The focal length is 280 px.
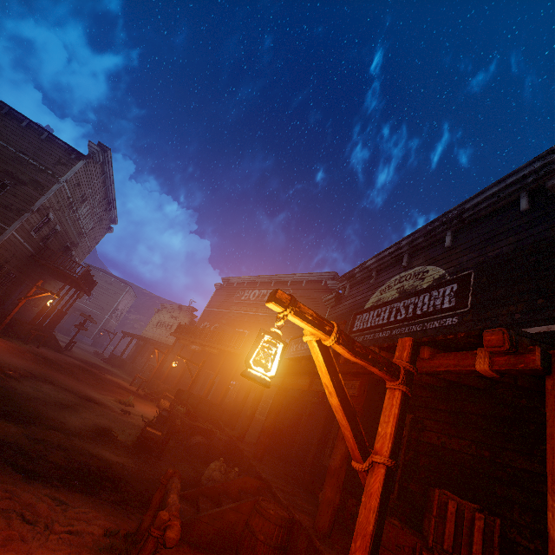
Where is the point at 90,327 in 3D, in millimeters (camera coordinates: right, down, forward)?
(-29968, 7996, 44500)

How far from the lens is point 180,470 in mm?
7566

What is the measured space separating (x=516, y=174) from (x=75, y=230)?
2714 cm

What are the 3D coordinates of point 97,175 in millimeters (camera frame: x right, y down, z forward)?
(-13222, -7487, 20391)

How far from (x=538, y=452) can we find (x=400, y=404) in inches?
118

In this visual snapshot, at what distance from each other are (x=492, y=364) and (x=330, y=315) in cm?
1020

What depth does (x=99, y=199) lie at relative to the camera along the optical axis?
2306cm

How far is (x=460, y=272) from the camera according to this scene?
266 inches

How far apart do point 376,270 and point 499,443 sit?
7.15 meters

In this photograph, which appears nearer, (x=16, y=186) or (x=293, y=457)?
(x=293, y=457)

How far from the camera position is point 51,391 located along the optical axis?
934cm

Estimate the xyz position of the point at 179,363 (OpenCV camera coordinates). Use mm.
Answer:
(-9454, 8361, 26891)

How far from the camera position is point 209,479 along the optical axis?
6797 millimetres

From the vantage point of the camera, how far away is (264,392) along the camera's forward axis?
18.5 m

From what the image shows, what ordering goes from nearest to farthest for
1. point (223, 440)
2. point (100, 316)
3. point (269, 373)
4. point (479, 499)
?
point (269, 373) < point (479, 499) < point (223, 440) < point (100, 316)

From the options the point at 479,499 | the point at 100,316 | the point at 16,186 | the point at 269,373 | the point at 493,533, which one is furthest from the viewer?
the point at 100,316

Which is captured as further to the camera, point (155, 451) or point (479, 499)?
point (155, 451)

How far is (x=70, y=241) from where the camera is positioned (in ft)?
75.2

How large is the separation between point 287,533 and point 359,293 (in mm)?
8423

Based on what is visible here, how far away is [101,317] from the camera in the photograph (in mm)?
45375

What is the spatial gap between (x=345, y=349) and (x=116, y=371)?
97.0ft

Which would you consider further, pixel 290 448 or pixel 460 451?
pixel 290 448

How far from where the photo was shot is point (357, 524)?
2211mm
